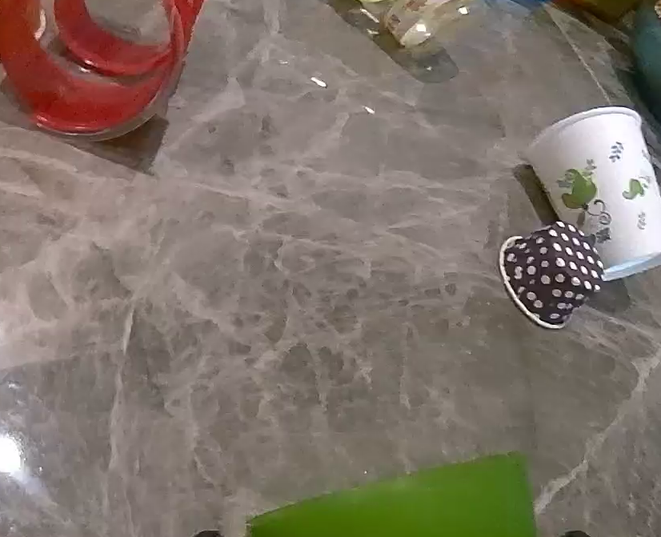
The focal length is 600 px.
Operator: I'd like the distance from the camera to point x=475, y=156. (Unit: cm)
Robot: It's roughly 30.3 cm from the lens.
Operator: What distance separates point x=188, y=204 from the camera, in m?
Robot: Looks like 0.203 m.
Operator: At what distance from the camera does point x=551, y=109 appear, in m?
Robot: The camera is 0.384 m from point x=551, y=109.
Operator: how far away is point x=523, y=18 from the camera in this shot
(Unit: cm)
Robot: Roughly 45.6 cm from the viewpoint.
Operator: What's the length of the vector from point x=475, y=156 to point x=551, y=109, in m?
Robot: Roughly 0.123 m.
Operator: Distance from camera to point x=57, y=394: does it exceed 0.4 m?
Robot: no
